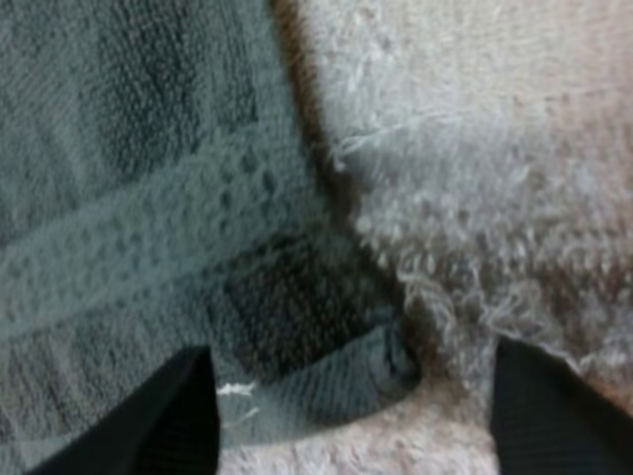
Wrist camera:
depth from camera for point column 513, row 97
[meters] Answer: 0.110 m.
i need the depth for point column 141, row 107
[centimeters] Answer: 14.5 cm.
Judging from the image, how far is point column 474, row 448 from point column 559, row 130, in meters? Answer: 0.072 m.
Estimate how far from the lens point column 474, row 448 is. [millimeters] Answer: 135 mm.
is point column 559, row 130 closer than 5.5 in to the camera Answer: Yes.
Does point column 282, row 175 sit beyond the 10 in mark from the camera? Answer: No.
